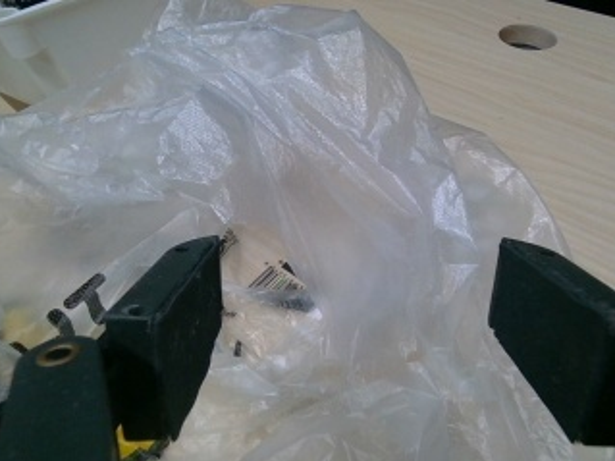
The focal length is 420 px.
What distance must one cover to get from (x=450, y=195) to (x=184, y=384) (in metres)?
0.133

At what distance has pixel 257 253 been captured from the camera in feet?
0.745

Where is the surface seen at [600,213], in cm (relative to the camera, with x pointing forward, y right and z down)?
(23.3, 16.7, -1.0)

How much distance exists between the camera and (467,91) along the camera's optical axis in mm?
318

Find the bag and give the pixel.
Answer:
[294, 145]

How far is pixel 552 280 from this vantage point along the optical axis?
0.077 meters

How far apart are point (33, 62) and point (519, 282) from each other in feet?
1.103

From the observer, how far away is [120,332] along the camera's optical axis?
0.067 meters

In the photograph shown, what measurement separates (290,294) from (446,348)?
79mm

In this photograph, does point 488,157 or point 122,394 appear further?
point 488,157

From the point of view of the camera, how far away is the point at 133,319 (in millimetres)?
66

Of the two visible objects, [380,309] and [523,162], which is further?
[523,162]

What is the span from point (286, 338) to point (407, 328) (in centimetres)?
5.5

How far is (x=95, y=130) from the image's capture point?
0.177m

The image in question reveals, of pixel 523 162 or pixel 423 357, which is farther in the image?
pixel 523 162

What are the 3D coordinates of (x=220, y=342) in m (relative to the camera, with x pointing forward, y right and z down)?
(0.194, -0.040, 0.052)

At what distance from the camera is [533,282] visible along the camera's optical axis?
8.3 centimetres

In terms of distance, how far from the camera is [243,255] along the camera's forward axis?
0.742 feet
